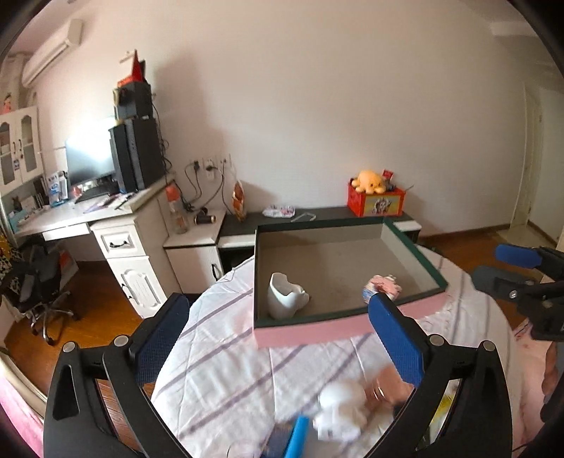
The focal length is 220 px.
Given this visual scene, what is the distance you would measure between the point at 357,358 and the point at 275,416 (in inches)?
4.85

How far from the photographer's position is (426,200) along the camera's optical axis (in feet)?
4.70

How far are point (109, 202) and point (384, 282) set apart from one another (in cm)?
113.5

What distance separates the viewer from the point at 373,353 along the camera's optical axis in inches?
8.88

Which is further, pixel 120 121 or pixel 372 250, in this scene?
pixel 120 121

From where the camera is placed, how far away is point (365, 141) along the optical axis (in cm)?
121.5

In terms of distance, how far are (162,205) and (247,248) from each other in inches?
20.17

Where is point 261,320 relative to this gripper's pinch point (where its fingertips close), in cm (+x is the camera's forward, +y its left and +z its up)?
(10.1, 1.7, -6.5)

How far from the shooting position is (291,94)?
106.5cm

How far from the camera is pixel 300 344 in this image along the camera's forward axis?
0.25 meters

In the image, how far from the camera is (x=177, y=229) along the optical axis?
1109mm

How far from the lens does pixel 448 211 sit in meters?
1.50

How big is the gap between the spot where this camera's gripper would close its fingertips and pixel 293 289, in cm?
16.2

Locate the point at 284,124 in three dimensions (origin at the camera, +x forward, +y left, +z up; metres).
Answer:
(1.150, -0.044, 0.616)

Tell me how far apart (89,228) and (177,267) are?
540mm

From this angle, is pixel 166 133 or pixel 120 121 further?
pixel 166 133

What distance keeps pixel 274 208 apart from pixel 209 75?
926mm

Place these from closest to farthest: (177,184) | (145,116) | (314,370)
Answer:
(314,370) < (145,116) < (177,184)

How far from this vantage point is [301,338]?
24.3cm

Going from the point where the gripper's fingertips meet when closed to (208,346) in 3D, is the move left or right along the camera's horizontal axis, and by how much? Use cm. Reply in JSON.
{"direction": "left", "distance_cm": 9.1}

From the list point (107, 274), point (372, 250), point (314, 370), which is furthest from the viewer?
point (107, 274)

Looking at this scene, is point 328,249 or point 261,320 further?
point 328,249

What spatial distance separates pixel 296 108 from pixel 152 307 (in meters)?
1.42

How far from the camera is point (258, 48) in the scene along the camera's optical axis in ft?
3.00

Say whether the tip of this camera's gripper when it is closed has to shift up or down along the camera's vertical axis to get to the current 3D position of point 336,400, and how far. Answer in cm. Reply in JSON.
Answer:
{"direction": "down", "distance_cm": 13.0}

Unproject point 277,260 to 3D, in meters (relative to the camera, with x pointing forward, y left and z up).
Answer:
(0.406, -0.001, -0.054)

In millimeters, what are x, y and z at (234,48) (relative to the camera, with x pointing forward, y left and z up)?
(903, 243, 1052)
